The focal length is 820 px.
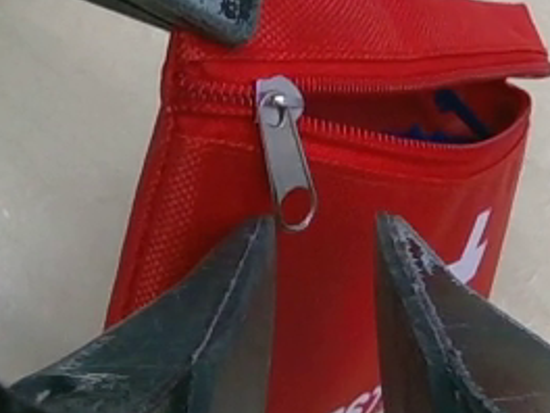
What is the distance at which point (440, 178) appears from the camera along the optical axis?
171mm

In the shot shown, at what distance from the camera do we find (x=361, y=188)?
15.8 cm

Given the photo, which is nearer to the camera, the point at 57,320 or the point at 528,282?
the point at 57,320

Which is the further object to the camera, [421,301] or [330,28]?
[330,28]

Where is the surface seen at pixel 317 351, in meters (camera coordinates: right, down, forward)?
(0.009, 0.031, 0.179)

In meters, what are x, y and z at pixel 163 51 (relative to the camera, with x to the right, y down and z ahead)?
(-0.047, -0.066, 0.349)

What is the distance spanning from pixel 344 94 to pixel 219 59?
0.028 meters

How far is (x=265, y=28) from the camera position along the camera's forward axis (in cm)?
14.1

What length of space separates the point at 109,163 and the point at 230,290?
8.83 inches

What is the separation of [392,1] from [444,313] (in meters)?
0.096

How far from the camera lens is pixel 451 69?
0.575 ft

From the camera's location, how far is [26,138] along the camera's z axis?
31.9 centimetres

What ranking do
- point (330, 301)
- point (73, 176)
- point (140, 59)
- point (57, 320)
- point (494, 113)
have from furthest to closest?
point (140, 59) > point (73, 176) > point (57, 320) > point (494, 113) > point (330, 301)

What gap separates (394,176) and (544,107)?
244mm

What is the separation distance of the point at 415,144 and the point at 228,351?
0.082 meters

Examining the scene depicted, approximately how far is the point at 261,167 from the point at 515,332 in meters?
0.062

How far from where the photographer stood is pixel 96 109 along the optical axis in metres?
0.330

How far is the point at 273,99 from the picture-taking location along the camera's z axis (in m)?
0.138

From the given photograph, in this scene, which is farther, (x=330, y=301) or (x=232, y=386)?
(x=330, y=301)

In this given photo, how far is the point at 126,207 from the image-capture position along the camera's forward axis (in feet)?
1.036

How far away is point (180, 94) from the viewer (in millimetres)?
135

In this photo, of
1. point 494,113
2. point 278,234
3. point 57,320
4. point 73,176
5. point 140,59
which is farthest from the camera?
point 140,59

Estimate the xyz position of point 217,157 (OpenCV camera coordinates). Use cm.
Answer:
(-0.9, -0.8, 13.8)
